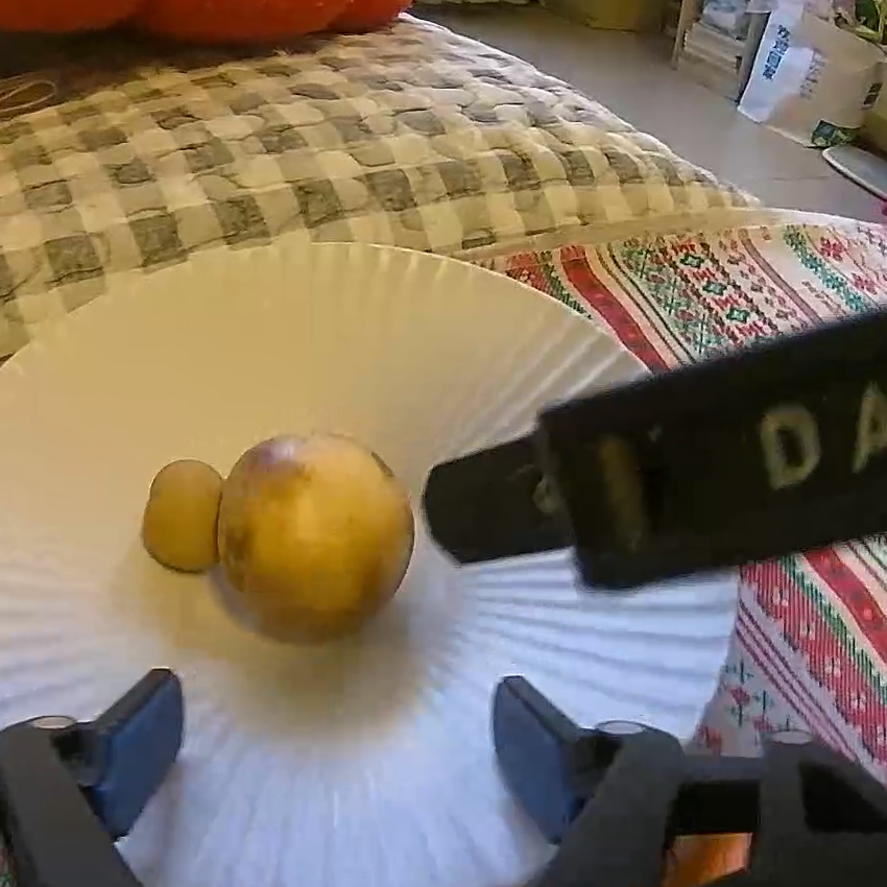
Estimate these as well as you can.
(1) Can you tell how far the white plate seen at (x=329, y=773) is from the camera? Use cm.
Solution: 16.6 cm
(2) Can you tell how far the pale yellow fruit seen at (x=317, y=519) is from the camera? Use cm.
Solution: 18.5 cm
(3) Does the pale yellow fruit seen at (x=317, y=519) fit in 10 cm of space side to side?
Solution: Yes
